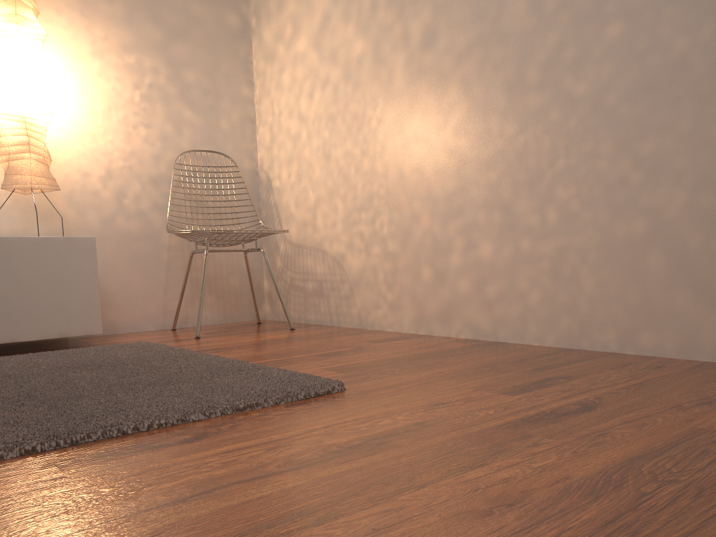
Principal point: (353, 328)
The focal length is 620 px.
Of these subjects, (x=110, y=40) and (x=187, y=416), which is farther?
(x=110, y=40)

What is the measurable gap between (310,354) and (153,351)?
21.8 inches

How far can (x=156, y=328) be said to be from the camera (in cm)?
310

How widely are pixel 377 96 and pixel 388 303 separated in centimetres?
88

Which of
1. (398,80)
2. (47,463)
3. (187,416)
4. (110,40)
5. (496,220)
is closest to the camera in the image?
(47,463)

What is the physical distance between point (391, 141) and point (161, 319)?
1.45 metres

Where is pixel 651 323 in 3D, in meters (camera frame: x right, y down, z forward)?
(0.87, -0.01, 1.81)

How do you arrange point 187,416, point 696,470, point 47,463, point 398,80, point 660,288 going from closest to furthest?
point 696,470 → point 47,463 → point 187,416 → point 660,288 → point 398,80

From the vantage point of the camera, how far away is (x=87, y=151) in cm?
284

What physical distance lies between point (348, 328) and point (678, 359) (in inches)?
58.2

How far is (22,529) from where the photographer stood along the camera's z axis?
74cm

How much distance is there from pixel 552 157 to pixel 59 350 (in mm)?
1848

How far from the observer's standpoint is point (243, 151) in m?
3.35

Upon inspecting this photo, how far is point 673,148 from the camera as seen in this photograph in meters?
1.72

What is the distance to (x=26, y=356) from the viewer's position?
214 cm

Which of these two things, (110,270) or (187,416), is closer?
(187,416)

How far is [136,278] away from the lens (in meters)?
3.02

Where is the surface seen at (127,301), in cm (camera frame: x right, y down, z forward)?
(-110, -13, 300)

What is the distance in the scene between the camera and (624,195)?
1835mm

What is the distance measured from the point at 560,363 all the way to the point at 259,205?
216 centimetres

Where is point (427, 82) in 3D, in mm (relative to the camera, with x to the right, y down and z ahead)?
(288, -956, 2394)

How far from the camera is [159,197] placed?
307cm

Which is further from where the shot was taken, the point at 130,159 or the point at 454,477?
the point at 130,159
